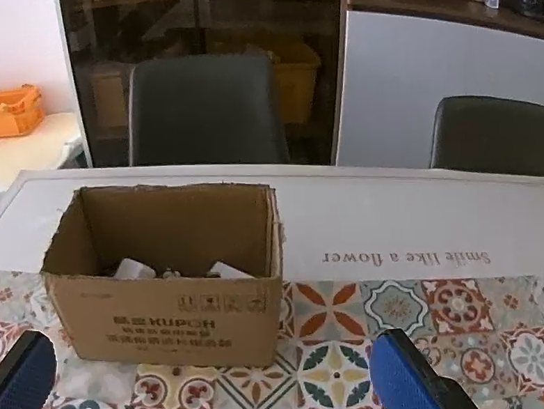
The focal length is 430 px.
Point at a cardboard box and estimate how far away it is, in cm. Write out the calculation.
Position in the image: (192, 226)
Endpoints: (162, 186), (162, 363)
Size in pixels = 363 - 186 = 177 px
True size: about 20.2 cm
Distance from the camera = focal length * true size / size in pixels = 430 * 20.2 / 177 = 49.1 cm
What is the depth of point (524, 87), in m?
1.01
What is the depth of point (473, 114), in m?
0.73
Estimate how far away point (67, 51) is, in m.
1.23
